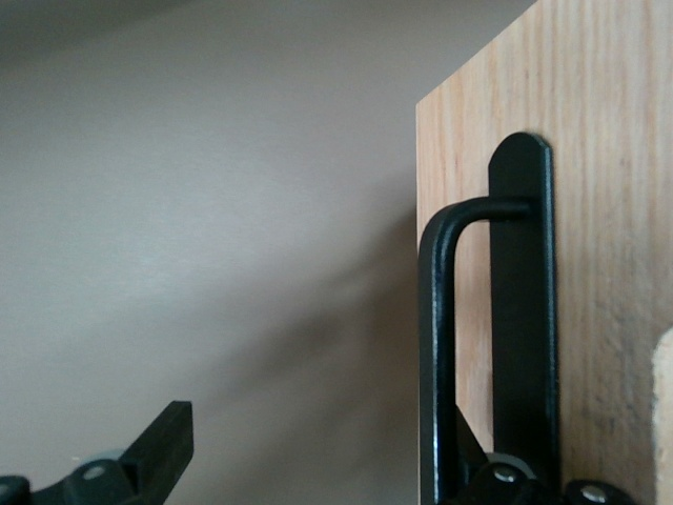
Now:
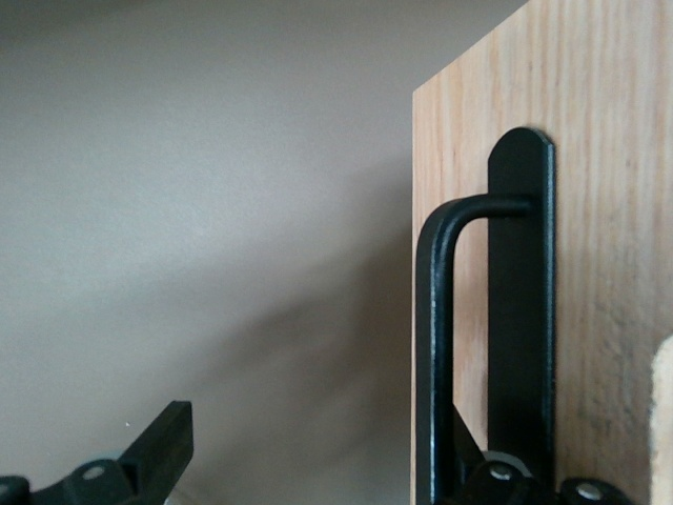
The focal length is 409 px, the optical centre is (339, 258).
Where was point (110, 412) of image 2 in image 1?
[60, 447]
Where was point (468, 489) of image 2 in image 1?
on the gripper
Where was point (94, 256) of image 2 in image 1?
[40, 290]
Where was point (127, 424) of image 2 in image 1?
[77, 459]
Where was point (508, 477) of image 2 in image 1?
on the gripper
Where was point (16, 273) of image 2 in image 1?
out of view
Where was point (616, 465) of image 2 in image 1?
on the gripper
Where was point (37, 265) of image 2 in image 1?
out of view
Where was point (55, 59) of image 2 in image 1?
out of view
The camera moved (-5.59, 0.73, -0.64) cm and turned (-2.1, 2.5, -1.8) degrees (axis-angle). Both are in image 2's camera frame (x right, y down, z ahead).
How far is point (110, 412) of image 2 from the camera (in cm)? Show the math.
Match in image 1: (60, 447)
Lens distortion: small
Corrected for the turn = (60, 447) rotated by (2.1, -2.5, 1.8) degrees = (32, 426)
Disparity in x = 32 - 110 = -78 px
Pixels from centre = 32 - 339 = -307 px
Depth = (focal length * move right - pixels from centre * move ahead) / disparity = (409 * (-5.59) - (-307) * (-0.64)) / (-78) = (-2286.31 - 196.48) / (-78) = -2482.79 / (-78) = 31.8 cm
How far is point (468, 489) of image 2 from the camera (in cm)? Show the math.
Match in image 1: it moves with the camera, so can't triangulate
Depth: about 9.5 cm
